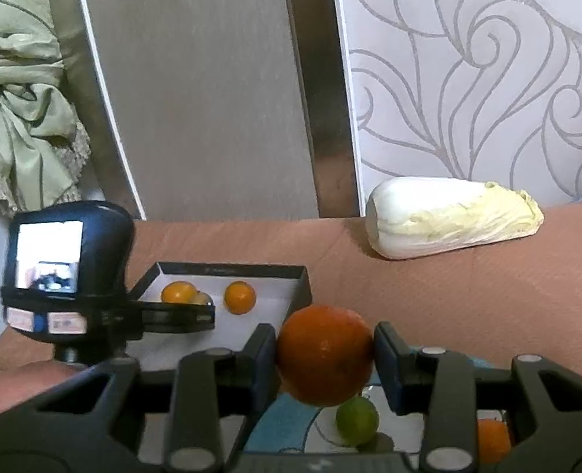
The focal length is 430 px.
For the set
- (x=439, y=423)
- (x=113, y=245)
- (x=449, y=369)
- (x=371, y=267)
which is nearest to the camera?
(x=439, y=423)

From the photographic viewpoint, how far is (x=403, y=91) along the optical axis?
55.2 cm

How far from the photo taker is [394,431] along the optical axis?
28.0 centimetres

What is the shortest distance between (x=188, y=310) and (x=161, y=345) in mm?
141

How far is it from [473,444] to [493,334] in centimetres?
32.3

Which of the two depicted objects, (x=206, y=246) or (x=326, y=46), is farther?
(x=206, y=246)

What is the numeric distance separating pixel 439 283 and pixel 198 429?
1.257 ft

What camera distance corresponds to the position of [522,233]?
43.7 centimetres

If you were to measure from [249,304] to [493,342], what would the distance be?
0.740 ft

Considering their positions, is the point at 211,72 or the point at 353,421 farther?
the point at 211,72

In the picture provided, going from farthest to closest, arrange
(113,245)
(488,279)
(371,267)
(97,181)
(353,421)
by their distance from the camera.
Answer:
(97,181) → (371,267) → (488,279) → (353,421) → (113,245)

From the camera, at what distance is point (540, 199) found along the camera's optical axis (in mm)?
598

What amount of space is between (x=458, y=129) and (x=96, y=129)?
1.702 ft

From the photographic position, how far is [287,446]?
0.278 m

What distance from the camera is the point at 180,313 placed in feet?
0.909

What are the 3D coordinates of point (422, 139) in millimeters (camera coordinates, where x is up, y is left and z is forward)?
(136, -183, 583)

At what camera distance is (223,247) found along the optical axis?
540 mm

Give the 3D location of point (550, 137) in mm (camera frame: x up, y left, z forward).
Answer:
(142, -373, 543)

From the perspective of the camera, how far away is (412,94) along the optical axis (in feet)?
1.813

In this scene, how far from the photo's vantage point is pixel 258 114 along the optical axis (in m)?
0.546

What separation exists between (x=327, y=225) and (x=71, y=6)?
18.30 inches

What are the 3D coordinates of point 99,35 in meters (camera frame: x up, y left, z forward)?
(0.271, 0.266, 0.516)

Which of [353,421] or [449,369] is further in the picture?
[353,421]
